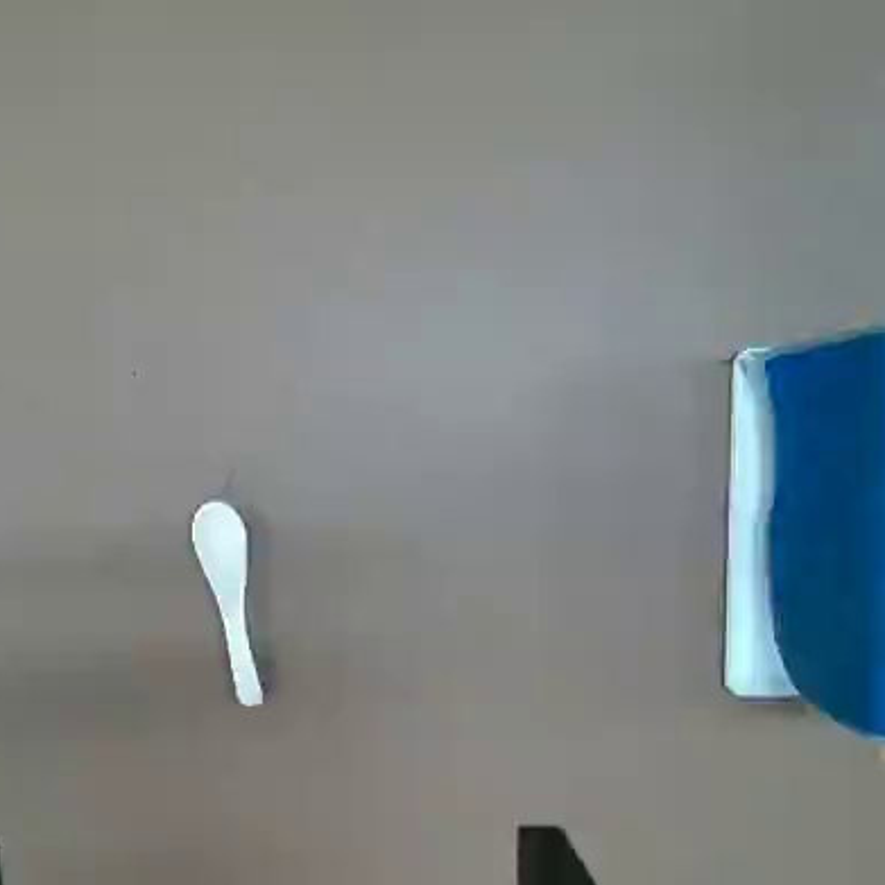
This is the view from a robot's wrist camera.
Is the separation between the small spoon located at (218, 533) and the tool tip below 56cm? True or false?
True
